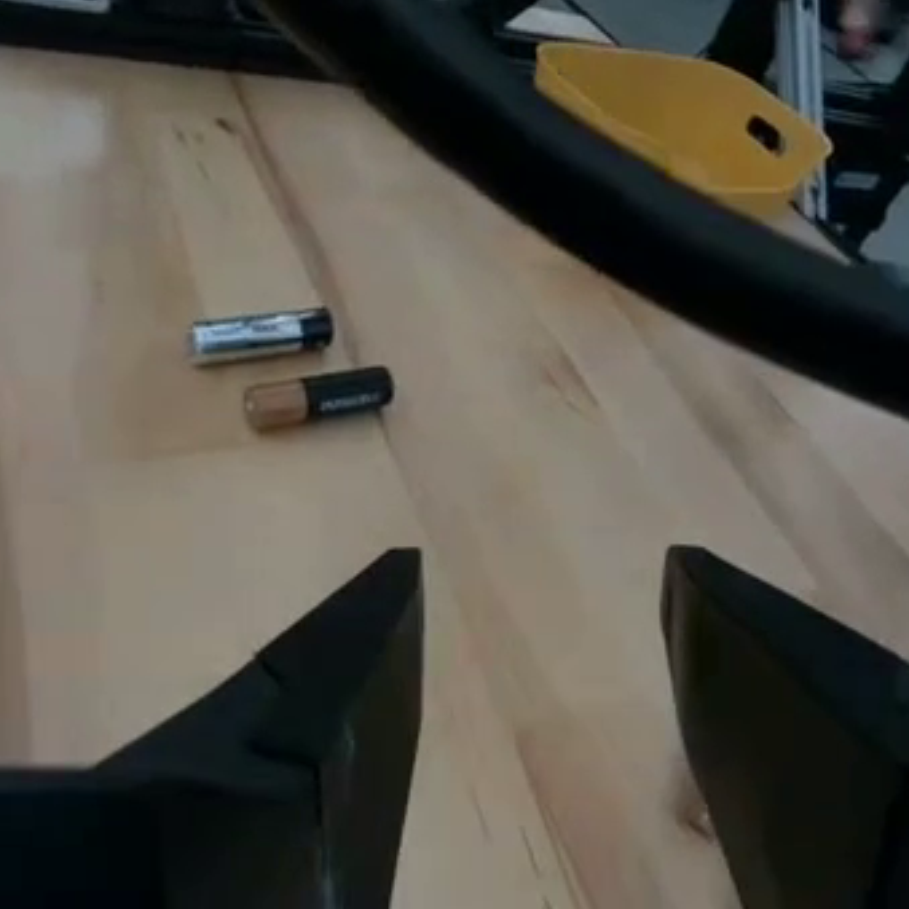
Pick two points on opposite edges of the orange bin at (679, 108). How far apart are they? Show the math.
Physical size: about 14.4 cm
Edge pixels: (570, 43), (800, 181)
Size in pixels = sqrt((800 - 570)^2 + (181 - 43)^2) = 268 px
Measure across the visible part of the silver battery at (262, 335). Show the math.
Physical size: about 4.9 cm
Edge pixels: (188, 344), (332, 327)
Size in pixels = sqrt((332 - 188)^2 + (344 - 327)^2) = 145 px
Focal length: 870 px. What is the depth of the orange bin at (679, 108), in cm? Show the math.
Depth = focal length * physical size / size in pixels = 870 * 14.4 / 268 = 46.7 cm
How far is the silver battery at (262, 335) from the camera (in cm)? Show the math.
Depth = focal length * physical size / size in pixels = 870 * 4.9 / 145 = 29.4 cm
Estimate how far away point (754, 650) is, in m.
0.078
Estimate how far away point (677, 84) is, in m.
0.502
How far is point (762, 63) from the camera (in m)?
0.561
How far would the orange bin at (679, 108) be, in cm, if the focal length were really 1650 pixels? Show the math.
Depth = focal length * physical size / size in pixels = 1650 * 14.4 / 268 = 88.7 cm
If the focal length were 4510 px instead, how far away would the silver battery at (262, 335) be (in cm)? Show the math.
Depth = focal length * physical size / size in pixels = 4510 * 4.9 / 145 = 152.4 cm
